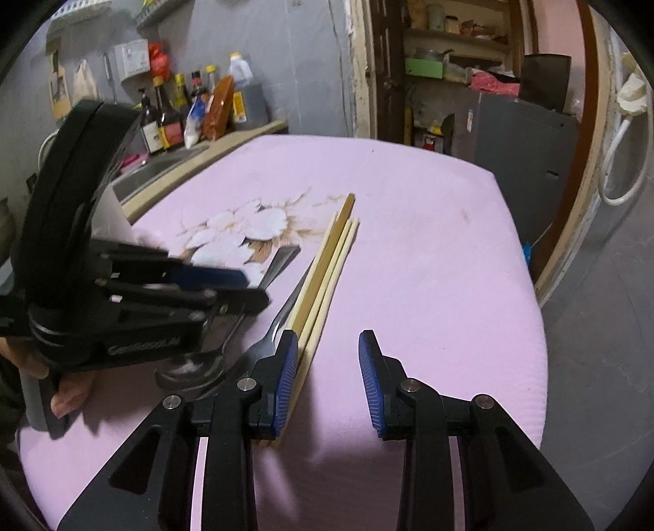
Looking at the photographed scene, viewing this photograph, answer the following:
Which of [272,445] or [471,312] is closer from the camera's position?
[272,445]

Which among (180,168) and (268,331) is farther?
(180,168)

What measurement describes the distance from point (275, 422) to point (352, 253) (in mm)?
148

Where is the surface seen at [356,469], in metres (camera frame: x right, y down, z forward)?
(0.015, 0.092, 0.090)

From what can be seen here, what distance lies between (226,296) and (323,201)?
0.159m

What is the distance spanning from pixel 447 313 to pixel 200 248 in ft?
0.707

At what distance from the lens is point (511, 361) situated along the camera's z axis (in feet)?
0.375

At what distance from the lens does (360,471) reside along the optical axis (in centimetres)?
8.9

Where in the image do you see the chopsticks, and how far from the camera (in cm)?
(328, 261), 19.0 cm

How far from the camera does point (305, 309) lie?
0.161 meters

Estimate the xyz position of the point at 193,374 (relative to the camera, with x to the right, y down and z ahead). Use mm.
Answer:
(-79, 61, 129)

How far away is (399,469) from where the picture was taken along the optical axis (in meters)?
0.088

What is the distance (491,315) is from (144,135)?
3.239ft

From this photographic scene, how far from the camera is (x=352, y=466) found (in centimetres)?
9.2

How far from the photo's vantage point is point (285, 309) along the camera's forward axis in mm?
167

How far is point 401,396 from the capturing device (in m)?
0.076

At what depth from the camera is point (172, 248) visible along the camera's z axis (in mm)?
230
